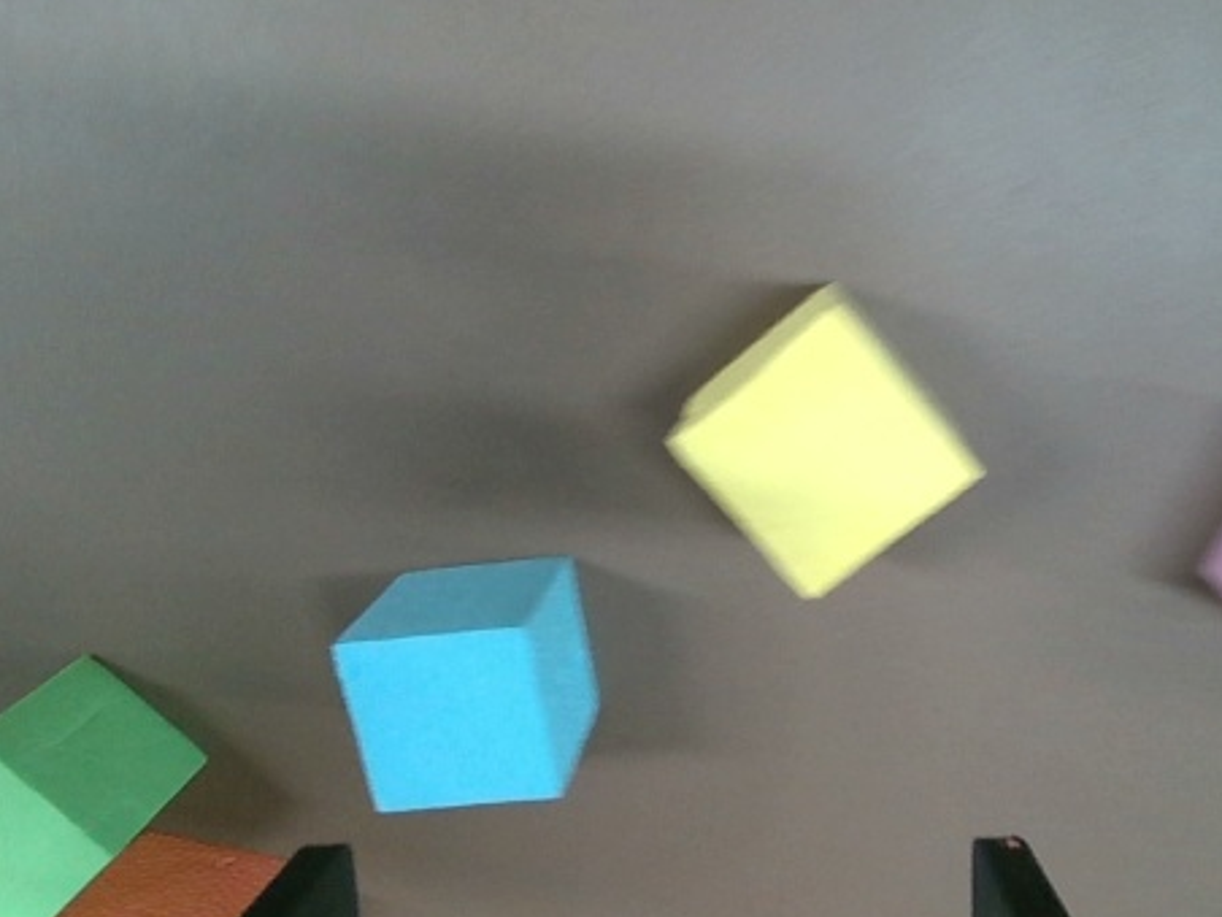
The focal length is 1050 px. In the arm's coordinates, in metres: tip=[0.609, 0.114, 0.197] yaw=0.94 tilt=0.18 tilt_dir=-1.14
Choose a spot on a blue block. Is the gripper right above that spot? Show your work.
Blue block: at (469, 683)
Going straight down, the gripper lands at: (748, 495)
Error right in the picture ≈ -0.080 m
Error up in the picture ≈ -0.042 m
Picture right, in the arm's axes = (cos(yaw), sin(yaw)) = (cos(0.94), sin(0.94)) = (0.590, 0.808)
Picture up, in the arm's axes = (-sin(yaw), cos(yaw)) = (-0.808, 0.590)
Move = error right × picture right + error up × picture up = -0.080 × (0.590, 0.808) + (-0.042) × (-0.808, 0.590) = (-0.013, -0.089) m
Target = tip + move = (0.609, 0.114) + (-0.013, -0.089) = (0.596, 0.025) m
Length of the move = √((-0.013)² + (-0.089)²) = 0.090 m
Lined up (within 0.02 m)? 0.090 ≥ 0.02, so no
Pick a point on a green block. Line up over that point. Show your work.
Green block: at (36, 804)
Going straight down, the gripper lands at: (748, 495)
Error right in the picture ≈ -0.229 m
Error up in the picture ≈ -0.090 m
Picture right, in the arm's axes = (cos(yaw), sin(yaw)) = (cos(0.94), sin(0.94)) = (0.590, 0.808)
Picture up, in the arm's axes = (-sin(yaw), cos(yaw)) = (-0.808, 0.590)
Move = error right × picture right + error up × picture up = -0.229 × (0.590, 0.808) + (-0.090) × (-0.808, 0.590) = (-0.062, -0.238) m
Target = tip + move = (0.609, 0.114) + (-0.062, -0.238) = (0.547, -0.124) m
Length of the move = √((-0.062)² + (-0.238)²) = 0.246 m
Lined up already (within 0.02 m)? 0.246 ≥ 0.02, so no
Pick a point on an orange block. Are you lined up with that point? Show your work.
Orange block: at (174, 894)
Going straight down, the gripper lands at: (748, 495)
Error right in the picture ≈ -0.211 m
Error up in the picture ≈ -0.149 m
Picture right, in the arm's axes = (cos(yaw), sin(yaw)) = (cos(0.94), sin(0.94)) = (0.590, 0.808)
Picture up, in the arm's axes = (-sin(yaw), cos(yaw)) = (-0.808, 0.590)
Move = error right × picture right + error up × picture up = -0.211 × (0.590, 0.808) + (-0.149) × (-0.808, 0.590) = (-0.004, -0.258) m
Target = tip + move = (0.609, 0.114) + (-0.004, -0.258) = (0.605, -0.144) m
Length of the move = √((-0.004)² + (-0.258)²) = 0.258 m
Lined up (within 0.02 m)? 0.258 ≥ 0.02, so no
